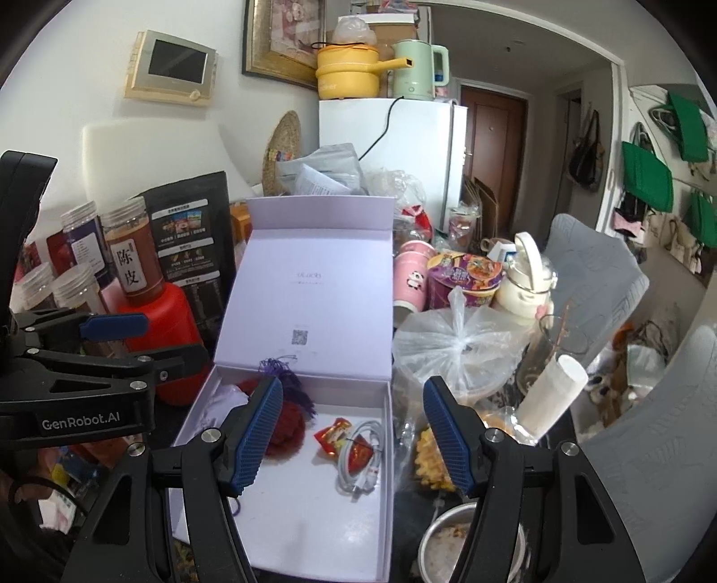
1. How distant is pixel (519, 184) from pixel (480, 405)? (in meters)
3.68 m
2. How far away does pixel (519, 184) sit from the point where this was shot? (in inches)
112 in
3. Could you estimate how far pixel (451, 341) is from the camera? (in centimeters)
30 cm
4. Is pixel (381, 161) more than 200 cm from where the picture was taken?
no
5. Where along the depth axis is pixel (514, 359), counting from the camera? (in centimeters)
27 cm
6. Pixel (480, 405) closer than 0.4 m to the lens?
yes
